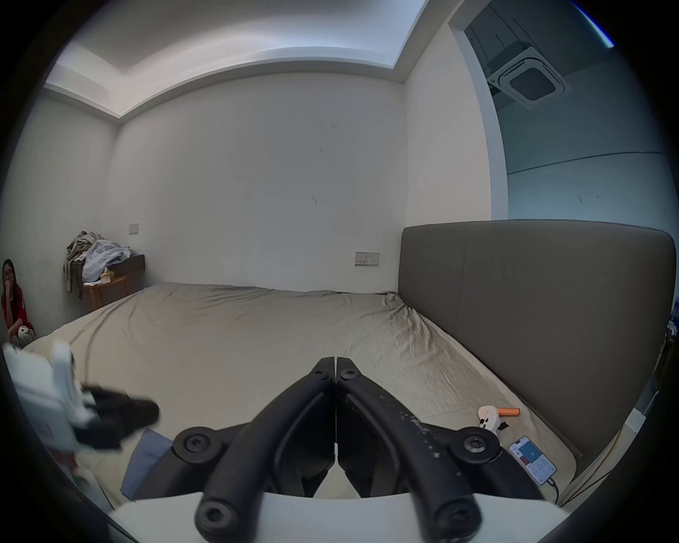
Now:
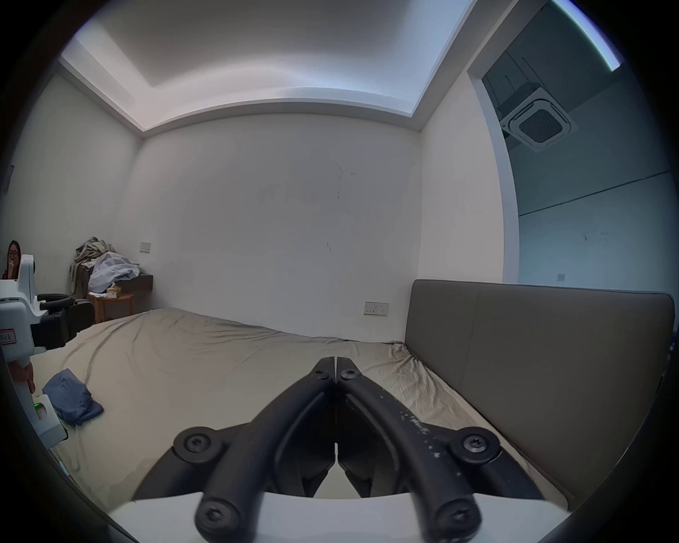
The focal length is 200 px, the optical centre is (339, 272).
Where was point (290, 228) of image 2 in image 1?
[275, 185]
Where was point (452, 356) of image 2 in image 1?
[444, 299]
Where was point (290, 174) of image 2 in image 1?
[271, 133]
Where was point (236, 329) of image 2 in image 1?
[229, 292]
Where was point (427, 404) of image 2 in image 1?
[421, 348]
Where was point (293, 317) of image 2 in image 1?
[284, 274]
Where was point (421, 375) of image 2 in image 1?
[415, 321]
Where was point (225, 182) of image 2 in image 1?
[205, 149]
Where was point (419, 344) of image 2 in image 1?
[412, 292]
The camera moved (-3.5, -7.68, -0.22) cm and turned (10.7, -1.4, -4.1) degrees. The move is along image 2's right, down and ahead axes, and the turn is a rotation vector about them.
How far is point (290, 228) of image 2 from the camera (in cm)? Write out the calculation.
Same point in image 1: (275, 185)
Lens distortion: too large to triangulate
Depth ≈ 139.3 cm
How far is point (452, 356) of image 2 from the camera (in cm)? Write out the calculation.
Same point in image 1: (444, 299)
Lens distortion: too large to triangulate
Depth ≈ 76.7 cm
